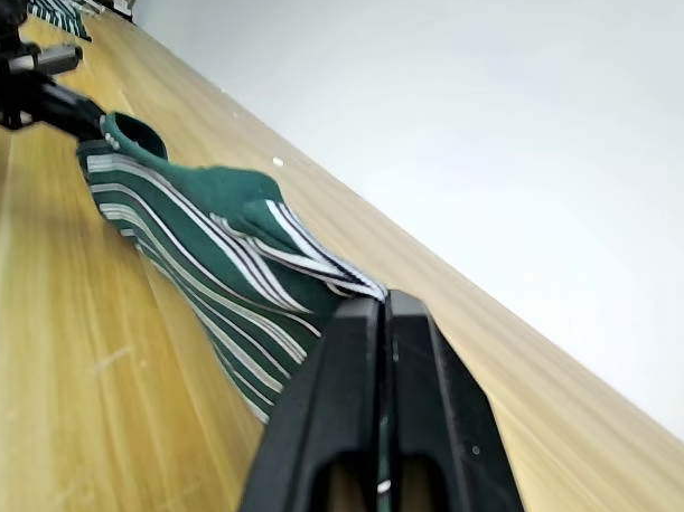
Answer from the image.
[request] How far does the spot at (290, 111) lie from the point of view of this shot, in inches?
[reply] 35.5 in.
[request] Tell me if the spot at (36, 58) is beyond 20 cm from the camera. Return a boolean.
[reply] True
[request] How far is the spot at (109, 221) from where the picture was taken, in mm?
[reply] 289 mm.
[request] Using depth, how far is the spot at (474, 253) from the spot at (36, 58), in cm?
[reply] 65.4 cm.
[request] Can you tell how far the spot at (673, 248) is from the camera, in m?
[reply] 0.489 m.
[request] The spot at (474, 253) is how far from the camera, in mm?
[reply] 667 mm.
